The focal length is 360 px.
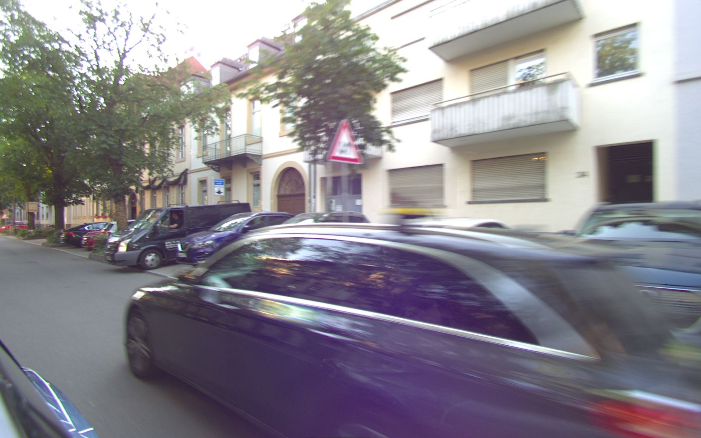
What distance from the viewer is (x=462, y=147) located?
37.3 ft

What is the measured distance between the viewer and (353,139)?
21.2ft

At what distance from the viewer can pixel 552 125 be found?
29.5 feet

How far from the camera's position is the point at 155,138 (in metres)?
18.2

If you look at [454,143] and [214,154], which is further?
[214,154]

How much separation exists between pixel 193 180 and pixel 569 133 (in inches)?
833

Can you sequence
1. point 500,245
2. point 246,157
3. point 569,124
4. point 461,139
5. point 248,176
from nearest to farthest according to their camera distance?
point 500,245
point 569,124
point 461,139
point 246,157
point 248,176

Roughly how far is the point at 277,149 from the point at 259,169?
1710 mm

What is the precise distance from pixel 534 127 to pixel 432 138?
270 centimetres

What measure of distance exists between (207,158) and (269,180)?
656cm

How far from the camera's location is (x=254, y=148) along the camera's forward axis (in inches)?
747

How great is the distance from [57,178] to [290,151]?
621 inches

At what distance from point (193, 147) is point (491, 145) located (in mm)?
19408

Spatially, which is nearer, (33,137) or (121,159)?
(121,159)

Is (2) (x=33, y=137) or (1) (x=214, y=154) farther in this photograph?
(2) (x=33, y=137)

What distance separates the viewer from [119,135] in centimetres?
1465

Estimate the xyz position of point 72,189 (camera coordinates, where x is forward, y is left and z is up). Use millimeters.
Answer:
(22571, 16892, 1715)

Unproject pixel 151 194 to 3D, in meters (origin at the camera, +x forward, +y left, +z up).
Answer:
(28.63, 15.22, 1.80)

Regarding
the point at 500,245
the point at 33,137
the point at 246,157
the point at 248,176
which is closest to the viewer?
the point at 500,245

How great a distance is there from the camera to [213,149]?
21837 mm

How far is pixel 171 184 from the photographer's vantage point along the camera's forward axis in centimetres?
2530

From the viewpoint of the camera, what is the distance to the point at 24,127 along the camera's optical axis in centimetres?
1997

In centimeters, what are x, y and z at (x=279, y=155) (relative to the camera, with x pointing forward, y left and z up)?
(1750, 313, 289)
